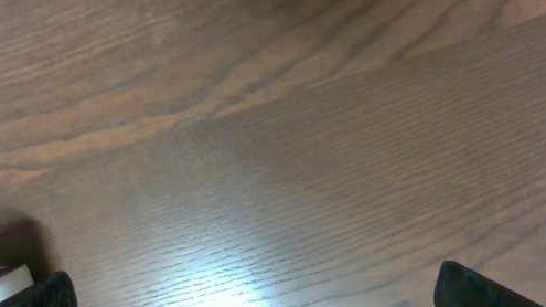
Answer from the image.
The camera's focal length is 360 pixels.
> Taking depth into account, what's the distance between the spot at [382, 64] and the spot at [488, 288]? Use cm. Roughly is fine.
23 centimeters
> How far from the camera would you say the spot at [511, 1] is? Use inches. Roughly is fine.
11 inches
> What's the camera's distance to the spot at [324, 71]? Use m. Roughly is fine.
0.28 meters
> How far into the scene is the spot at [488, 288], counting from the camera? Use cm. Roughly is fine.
8 centimeters
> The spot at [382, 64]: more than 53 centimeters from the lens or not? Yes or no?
no
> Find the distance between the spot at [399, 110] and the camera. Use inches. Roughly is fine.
11 inches
